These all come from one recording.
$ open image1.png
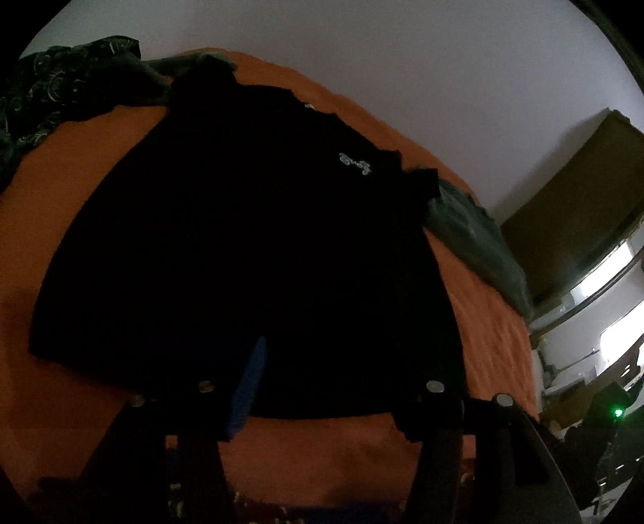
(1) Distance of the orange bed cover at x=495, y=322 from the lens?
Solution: 18.4 inches
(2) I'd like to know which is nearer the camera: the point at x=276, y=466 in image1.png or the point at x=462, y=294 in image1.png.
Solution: the point at x=276, y=466 in image1.png
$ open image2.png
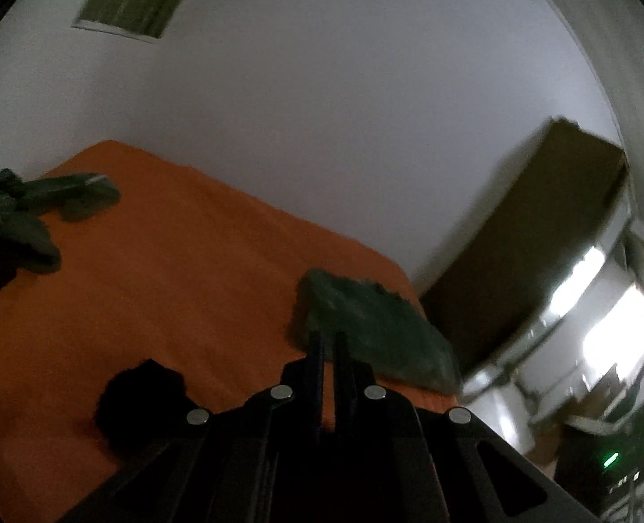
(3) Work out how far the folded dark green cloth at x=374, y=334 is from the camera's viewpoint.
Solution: 27.2 inches
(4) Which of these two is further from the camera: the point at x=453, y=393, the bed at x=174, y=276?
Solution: the point at x=453, y=393
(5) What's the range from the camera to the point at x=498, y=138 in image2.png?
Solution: 45.3 inches
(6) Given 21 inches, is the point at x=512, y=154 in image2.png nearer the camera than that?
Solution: no
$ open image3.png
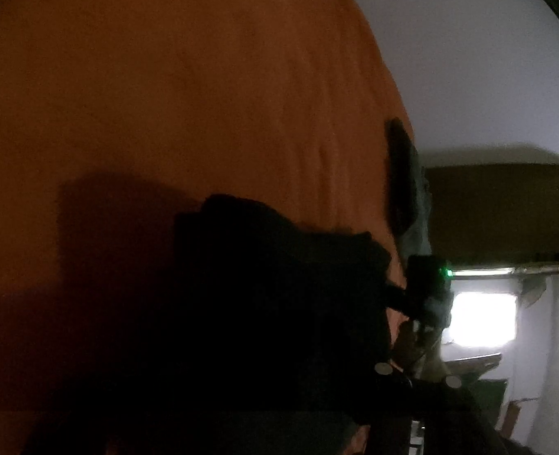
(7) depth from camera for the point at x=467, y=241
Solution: 42.6 inches
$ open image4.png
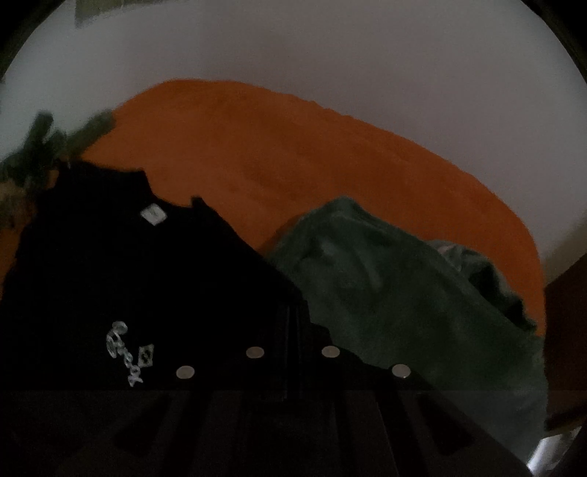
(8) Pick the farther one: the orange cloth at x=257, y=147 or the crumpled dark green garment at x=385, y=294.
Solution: the orange cloth
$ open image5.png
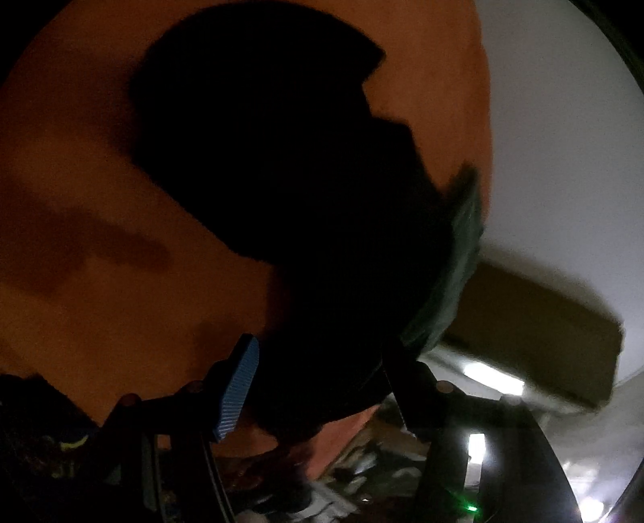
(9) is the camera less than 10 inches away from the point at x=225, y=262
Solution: yes
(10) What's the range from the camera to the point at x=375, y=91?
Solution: 7.4 inches
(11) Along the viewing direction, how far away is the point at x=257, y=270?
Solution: 6.8 inches
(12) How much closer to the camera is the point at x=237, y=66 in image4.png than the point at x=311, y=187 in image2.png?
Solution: 22.4 inches
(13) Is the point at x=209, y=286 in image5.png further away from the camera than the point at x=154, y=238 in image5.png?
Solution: yes
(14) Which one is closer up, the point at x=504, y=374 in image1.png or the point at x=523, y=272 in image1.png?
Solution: the point at x=504, y=374 in image1.png
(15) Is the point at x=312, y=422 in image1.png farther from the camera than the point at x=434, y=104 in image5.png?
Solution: no
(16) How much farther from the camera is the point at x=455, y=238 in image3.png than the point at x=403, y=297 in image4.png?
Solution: 36.1 inches
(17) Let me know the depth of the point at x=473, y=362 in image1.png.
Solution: 13.8 inches
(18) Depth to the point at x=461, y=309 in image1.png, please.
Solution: 16.3 inches
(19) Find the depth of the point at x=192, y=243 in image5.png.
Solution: 5.0 inches
